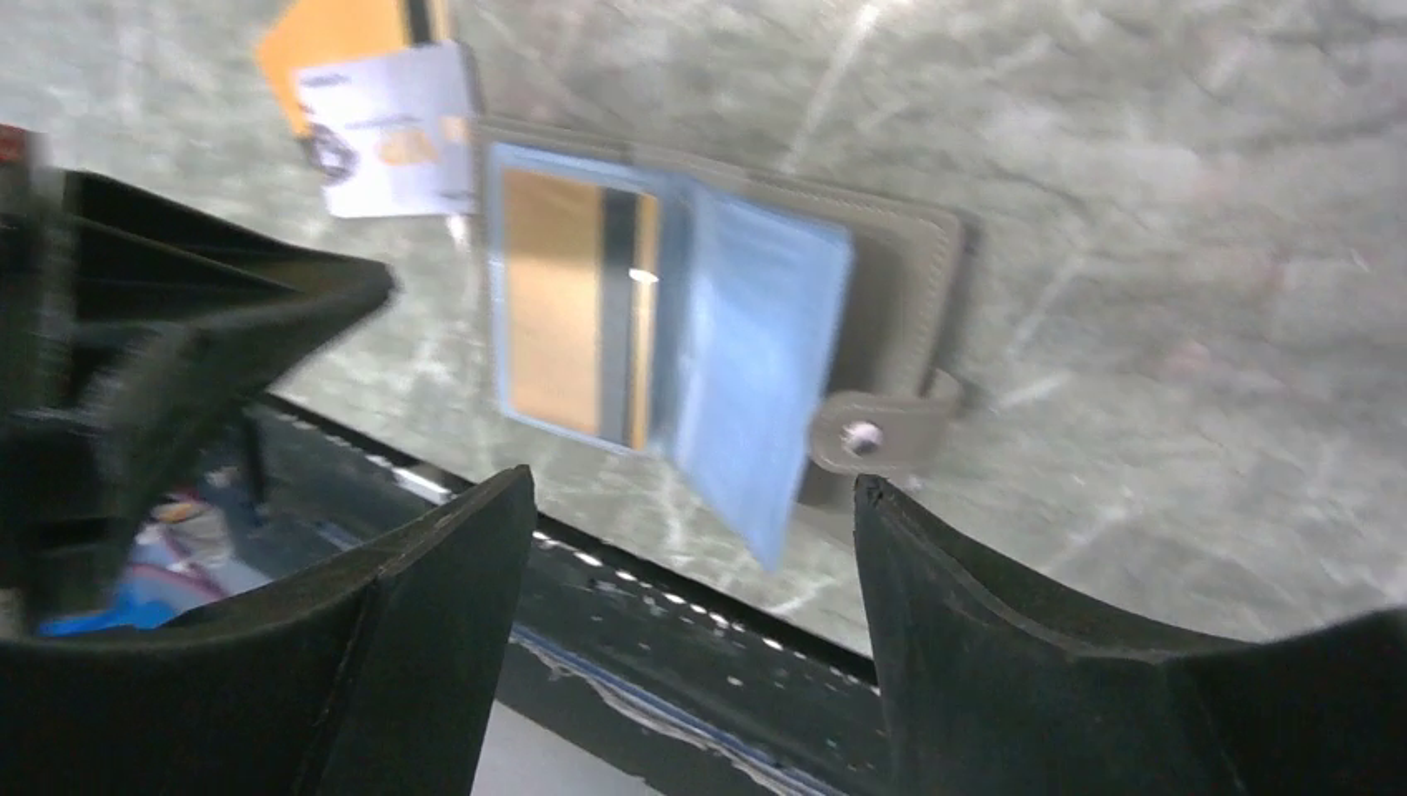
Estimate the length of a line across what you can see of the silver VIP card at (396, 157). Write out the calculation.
Physical span ≈ 5.4 cm
Endpoints: (380, 56), (406, 215)
Span in the image = √((406 − 380)² + (215 − 56)²) = 161 px
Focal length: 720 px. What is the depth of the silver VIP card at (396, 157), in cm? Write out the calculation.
Depth = focal length × physical span ÷ span in the image = 720 × 5.4 ÷ 161 = 24.1 cm
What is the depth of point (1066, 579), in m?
0.206
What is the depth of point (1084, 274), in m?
0.174
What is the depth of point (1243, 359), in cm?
16.6
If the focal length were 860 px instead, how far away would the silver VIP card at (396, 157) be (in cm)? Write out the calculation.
Depth = focal length × physical span ÷ span in the image = 860 × 5.4 ÷ 161 = 28.8 cm
